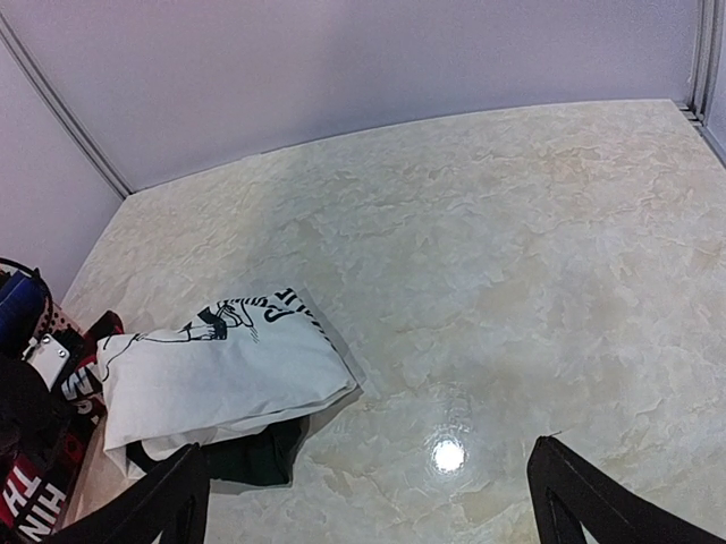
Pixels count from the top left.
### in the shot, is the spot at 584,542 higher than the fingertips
No.

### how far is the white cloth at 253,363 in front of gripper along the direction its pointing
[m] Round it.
Around 0.20 m.

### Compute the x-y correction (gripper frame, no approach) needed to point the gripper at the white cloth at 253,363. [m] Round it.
0.10 m left; 0.12 m down.

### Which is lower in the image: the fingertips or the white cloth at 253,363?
The fingertips.

